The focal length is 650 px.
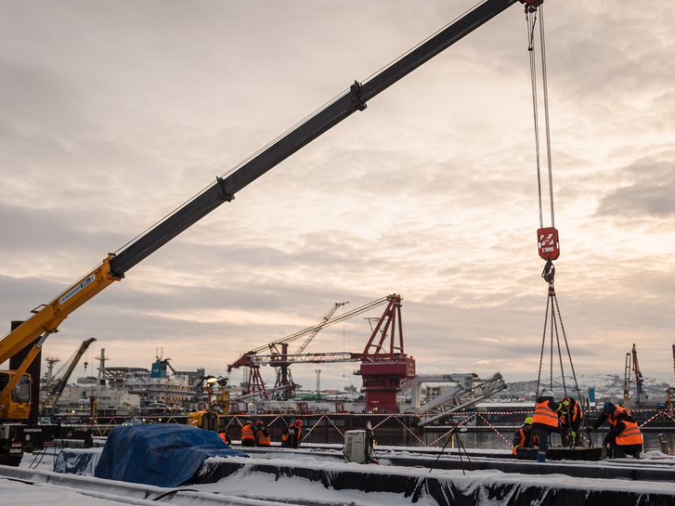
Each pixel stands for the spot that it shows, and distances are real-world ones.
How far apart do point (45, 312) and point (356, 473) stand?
12346 millimetres

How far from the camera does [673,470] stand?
8641mm

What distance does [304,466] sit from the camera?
972 centimetres

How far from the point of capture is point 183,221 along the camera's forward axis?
57.5 feet

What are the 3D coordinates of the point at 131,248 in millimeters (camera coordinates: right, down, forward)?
(-5493, -120, 17618)

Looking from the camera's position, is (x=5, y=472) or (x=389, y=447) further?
(x=389, y=447)

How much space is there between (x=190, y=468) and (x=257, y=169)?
8682mm

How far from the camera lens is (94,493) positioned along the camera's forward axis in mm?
7589

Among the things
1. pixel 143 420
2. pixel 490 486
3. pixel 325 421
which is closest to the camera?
pixel 490 486

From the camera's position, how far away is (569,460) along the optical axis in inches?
445

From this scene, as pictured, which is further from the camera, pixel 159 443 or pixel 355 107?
pixel 355 107

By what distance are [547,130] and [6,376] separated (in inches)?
649

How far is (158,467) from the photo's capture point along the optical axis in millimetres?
10717

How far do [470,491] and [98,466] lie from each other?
665cm

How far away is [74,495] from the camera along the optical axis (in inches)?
229

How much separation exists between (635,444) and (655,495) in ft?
21.5

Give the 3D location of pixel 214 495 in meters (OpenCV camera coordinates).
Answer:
(-1.40, 2.78, 7.48)

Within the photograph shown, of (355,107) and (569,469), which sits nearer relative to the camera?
(569,469)

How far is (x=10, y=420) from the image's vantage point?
56.8 ft

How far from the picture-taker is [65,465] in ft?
49.8

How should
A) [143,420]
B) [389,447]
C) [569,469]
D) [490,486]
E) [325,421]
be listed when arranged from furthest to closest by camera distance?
[325,421]
[143,420]
[389,447]
[569,469]
[490,486]

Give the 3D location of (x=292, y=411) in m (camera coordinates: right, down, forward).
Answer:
(-5.22, 18.72, 76.95)

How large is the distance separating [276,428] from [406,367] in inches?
803
